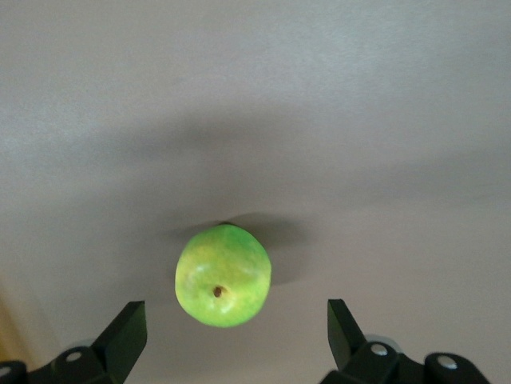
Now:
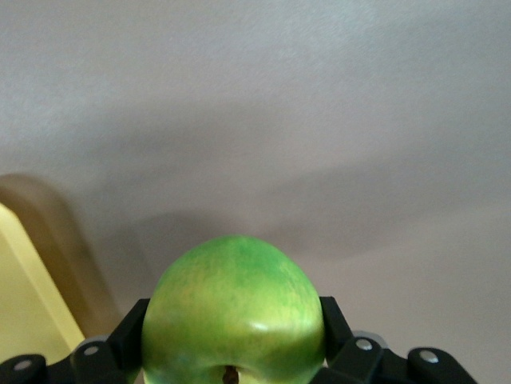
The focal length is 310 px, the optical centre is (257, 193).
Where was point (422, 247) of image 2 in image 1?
[263, 332]
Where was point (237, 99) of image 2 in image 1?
[104, 217]
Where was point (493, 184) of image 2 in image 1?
[315, 289]
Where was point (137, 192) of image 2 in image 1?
[39, 274]
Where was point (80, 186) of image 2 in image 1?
out of view
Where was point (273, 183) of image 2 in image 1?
[137, 276]
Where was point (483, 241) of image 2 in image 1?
[315, 332]
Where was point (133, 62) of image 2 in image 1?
[31, 190]
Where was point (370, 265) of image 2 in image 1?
[221, 342]
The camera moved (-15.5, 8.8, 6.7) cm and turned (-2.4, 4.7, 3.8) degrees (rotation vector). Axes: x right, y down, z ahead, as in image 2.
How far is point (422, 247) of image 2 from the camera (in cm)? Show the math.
Same point in image 1: (263, 332)
Lens distortion: small
With the camera's turn undone = (263, 332) rotated by (2.4, -4.7, -3.8) degrees = (246, 317)
Parallax in x = 246 - 422 = -176 px
Pixels from centre = 246 - 257 = -11 px
Depth = (focal length * move right - pixels from centre * move ahead) / parallax = (310 * (-15.5) - (-11) * 6.7) / (-176) = (-4805 - (-73.7)) / (-176) = -4731.3 / (-176) = 26.9 cm
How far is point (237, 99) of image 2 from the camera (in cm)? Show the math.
Same point in image 1: (104, 217)
Lens distortion: small
With the camera's turn undone = (104, 217) rotated by (2.4, -4.7, -3.8) degrees = (73, 216)
Parallax in x = 73 - 237 = -164 px
Pixels from centre = 73 - 257 = -184 px
Depth = (focal length * move right - pixels from centre * move ahead) / parallax = (310 * (-15.5) - (-184) * 6.7) / (-164) = (-4805 - (-1232.8)) / (-164) = -3572.2 / (-164) = 21.8 cm
